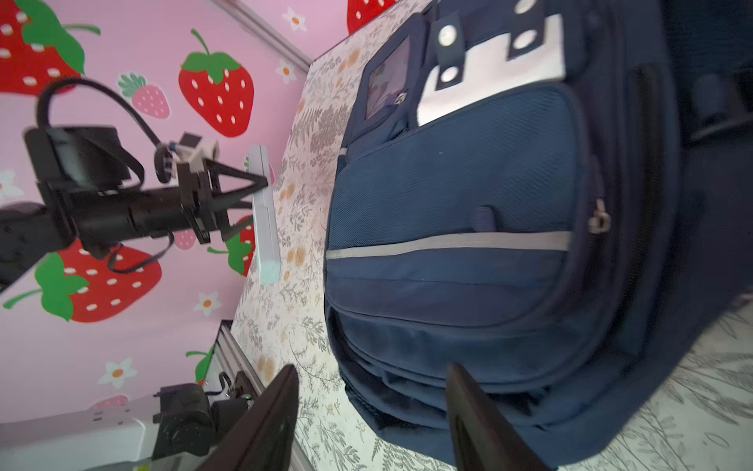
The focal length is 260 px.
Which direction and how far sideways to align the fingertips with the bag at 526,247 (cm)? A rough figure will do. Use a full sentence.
I need to move sideways to line up with the bag at 526,247, and the move is 8 cm right.
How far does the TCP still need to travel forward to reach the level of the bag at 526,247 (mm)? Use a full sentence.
The gripper's remaining advance to be level with the bag at 526,247 is 57 mm.
